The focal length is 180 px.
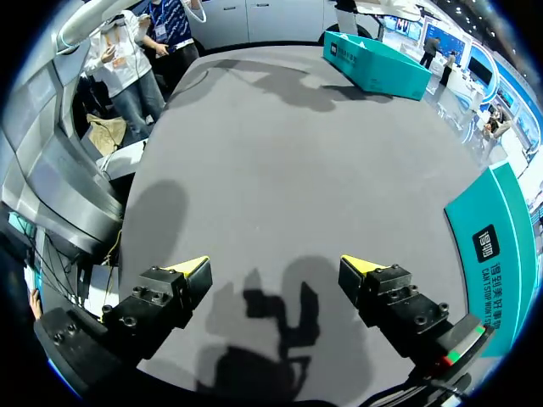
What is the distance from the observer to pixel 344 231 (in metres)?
0.235

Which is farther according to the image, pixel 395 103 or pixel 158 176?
pixel 395 103

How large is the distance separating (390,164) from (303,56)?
65.8cm

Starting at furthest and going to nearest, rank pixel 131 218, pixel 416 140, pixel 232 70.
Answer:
1. pixel 232 70
2. pixel 416 140
3. pixel 131 218

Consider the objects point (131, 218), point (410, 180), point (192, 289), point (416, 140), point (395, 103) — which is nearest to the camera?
point (192, 289)

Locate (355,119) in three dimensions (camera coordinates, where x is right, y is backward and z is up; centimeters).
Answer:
(18.8, -36.3, 17.8)

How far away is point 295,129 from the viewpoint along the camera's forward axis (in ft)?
1.122

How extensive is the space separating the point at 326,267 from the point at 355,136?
267mm

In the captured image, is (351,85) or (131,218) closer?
(131,218)

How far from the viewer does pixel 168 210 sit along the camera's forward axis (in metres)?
0.258

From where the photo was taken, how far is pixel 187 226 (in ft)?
0.799

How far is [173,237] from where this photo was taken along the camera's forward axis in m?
0.235

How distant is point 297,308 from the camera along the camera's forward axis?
186mm

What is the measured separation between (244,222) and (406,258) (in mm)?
250

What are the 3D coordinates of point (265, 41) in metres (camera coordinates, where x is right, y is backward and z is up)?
(-0.110, -1.416, 1.661)

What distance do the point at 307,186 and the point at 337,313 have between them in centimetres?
18.7

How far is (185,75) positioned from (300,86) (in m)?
0.521

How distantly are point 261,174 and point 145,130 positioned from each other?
4.336 feet

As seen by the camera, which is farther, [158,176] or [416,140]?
[416,140]

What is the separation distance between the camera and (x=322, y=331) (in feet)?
0.551

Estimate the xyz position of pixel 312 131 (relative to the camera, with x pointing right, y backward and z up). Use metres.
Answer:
(0.074, -0.338, 0.129)

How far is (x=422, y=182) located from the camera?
10.66 inches

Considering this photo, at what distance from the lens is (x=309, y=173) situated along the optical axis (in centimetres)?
28.6
